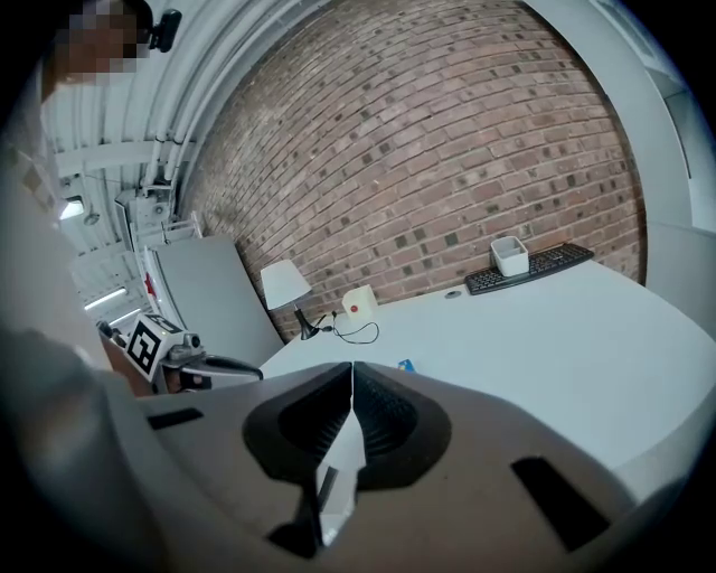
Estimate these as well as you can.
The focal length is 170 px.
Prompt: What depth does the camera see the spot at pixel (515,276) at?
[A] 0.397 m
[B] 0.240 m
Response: A

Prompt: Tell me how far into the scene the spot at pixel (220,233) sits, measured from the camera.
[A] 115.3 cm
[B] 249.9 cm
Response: A

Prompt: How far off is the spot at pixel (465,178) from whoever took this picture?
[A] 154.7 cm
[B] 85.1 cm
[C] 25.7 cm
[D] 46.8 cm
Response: D

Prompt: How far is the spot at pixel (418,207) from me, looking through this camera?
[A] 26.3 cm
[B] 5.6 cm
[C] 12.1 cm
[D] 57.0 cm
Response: D

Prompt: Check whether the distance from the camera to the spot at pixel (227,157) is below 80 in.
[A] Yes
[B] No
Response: A

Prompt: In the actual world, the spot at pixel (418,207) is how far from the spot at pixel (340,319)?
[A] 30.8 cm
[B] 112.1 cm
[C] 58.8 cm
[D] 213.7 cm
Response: C

